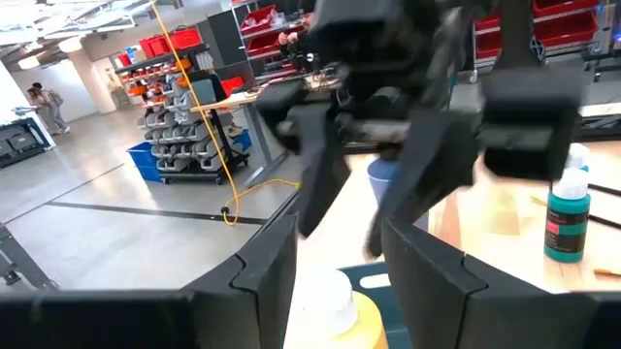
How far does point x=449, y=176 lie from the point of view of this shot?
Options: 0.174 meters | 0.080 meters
0.174 meters

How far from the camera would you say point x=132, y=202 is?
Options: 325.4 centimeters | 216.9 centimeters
325.4 centimeters

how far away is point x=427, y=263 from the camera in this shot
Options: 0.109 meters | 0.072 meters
0.072 meters

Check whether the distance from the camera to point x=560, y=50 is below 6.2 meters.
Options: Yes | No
Yes

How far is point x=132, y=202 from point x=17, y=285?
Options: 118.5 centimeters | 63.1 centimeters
118.5 centimeters

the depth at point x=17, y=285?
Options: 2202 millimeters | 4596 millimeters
2202 millimeters

